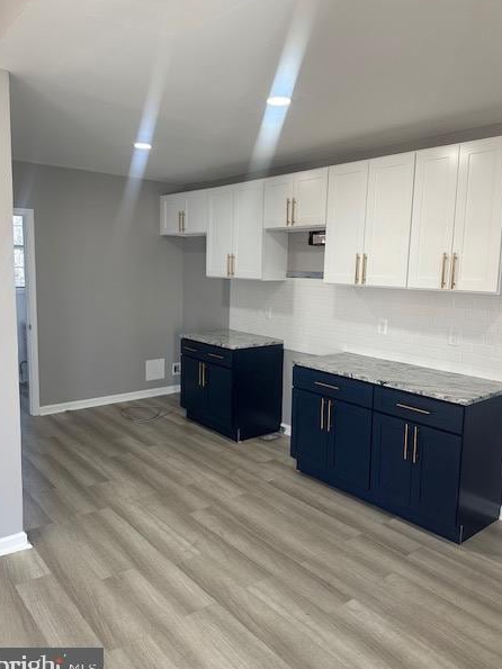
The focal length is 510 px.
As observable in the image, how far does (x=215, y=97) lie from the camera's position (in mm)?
2786

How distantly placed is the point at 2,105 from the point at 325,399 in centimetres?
269

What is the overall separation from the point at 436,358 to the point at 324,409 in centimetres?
88

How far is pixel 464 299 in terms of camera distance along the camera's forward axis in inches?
136

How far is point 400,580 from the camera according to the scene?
2.72m

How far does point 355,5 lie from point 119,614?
2736 mm

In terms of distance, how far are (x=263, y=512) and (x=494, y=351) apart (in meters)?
1.86

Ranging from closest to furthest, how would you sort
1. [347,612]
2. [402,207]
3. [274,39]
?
1. [274,39]
2. [347,612]
3. [402,207]

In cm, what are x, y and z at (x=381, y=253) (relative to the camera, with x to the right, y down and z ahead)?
(92, -57, 357)

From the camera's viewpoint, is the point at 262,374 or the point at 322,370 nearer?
the point at 322,370

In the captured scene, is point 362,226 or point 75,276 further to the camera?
point 75,276

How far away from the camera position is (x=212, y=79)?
8.26ft

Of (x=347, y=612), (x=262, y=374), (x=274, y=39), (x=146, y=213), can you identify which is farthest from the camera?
(x=146, y=213)

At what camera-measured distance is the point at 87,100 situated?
2912 millimetres

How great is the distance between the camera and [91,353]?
5.56 metres

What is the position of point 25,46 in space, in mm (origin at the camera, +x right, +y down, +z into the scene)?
(-986, -1260, 2213)

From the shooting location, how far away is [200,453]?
4386 millimetres

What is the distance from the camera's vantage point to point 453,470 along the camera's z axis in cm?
298

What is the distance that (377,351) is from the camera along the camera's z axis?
4.05 metres

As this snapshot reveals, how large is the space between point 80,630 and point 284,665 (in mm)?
907

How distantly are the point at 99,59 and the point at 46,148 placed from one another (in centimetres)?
222

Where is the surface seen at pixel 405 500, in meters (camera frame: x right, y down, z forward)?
(0.99, 1.06, 3.25)

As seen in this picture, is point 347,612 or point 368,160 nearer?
point 347,612
